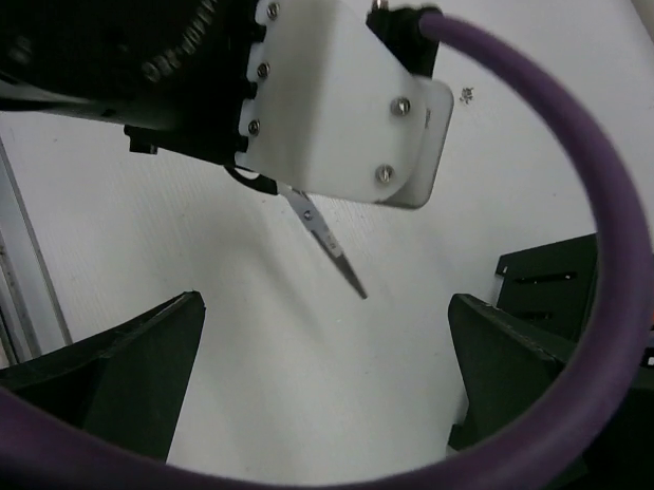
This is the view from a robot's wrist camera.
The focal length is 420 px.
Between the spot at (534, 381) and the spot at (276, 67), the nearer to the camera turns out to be the spot at (534, 381).
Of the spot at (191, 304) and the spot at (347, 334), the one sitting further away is the spot at (347, 334).
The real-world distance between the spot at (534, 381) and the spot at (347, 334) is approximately 29.8 centimetres.
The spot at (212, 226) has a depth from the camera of 37.6 centimetres.
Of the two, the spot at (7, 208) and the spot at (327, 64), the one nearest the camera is the spot at (327, 64).
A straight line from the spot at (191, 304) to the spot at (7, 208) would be 31.6 centimetres long.
